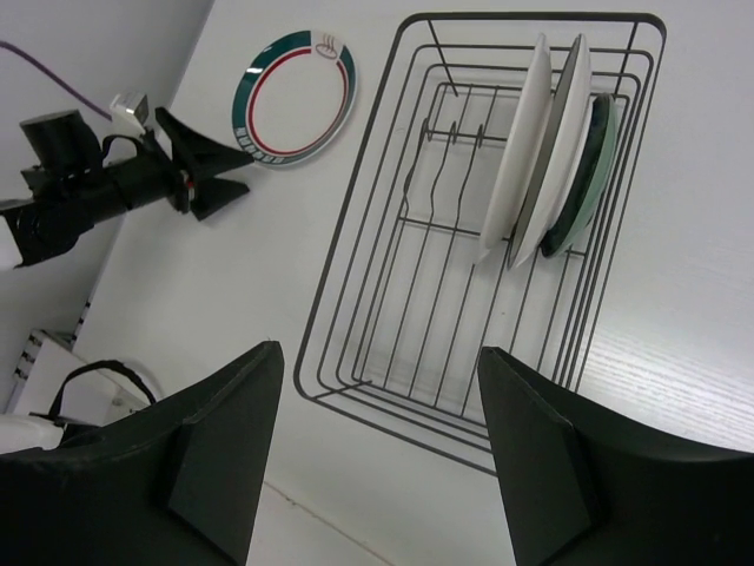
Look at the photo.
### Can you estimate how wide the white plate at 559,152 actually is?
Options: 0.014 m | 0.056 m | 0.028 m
0.028 m

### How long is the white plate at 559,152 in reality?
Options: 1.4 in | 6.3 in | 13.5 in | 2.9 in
6.3 in

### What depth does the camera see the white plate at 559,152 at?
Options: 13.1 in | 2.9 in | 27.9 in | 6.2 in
13.1 in

